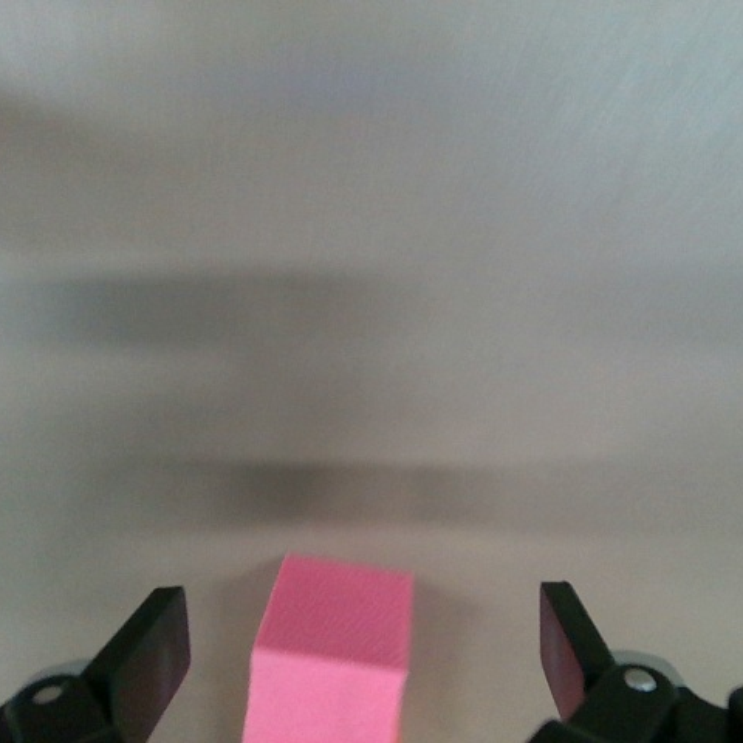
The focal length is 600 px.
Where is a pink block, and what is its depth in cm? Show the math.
Position in the image: (332, 643)
Opposite edges: (254, 647), (408, 663)
Size in pixels = √((408 - 254)² + (663 - 647)²) = 155 px
Real size ≈ 5.5 cm
Depth = focal length × real size / size in pixels = 600 × 5.5 / 155 = 21.3 cm
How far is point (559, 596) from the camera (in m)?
0.138
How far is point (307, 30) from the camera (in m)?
0.211
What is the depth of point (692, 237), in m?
0.230
